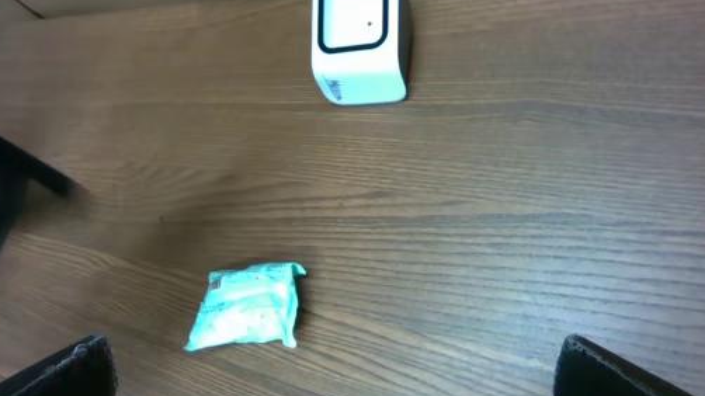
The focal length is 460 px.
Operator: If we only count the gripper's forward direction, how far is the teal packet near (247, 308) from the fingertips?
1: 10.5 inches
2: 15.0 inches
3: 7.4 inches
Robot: 1
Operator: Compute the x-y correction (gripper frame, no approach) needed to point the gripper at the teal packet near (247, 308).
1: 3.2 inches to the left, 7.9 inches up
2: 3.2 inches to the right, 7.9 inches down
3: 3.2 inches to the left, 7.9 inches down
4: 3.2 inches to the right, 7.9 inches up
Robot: 3
